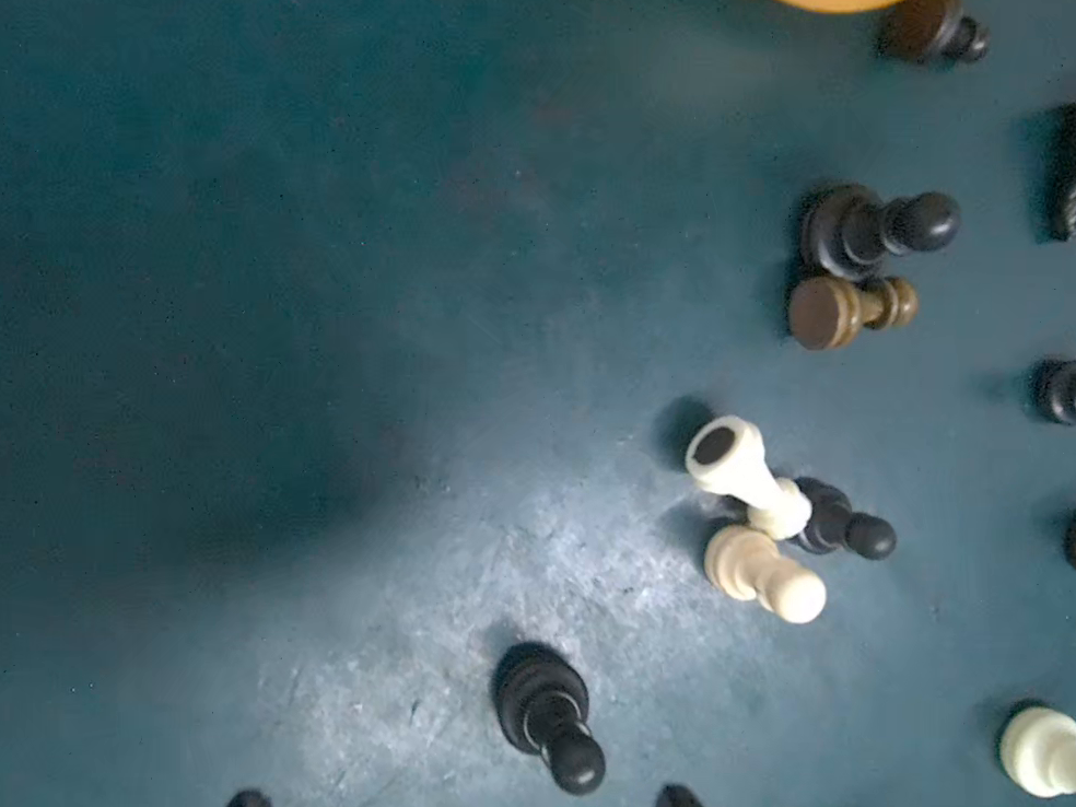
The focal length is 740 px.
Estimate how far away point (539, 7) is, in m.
0.155
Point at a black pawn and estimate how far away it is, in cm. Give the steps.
Pixel: (549, 714)
Opposite edges: (502, 731), (588, 710)
Size in pixels = sqrt((588 - 502)^2 + (731 - 710)^2) = 89 px
Physical size ≈ 1.9 cm
Distance from the camera = focal length * physical size / size in pixels = 740 * 1.9 / 89 = 15.8 cm
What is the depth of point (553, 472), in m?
0.165
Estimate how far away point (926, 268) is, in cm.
17.7
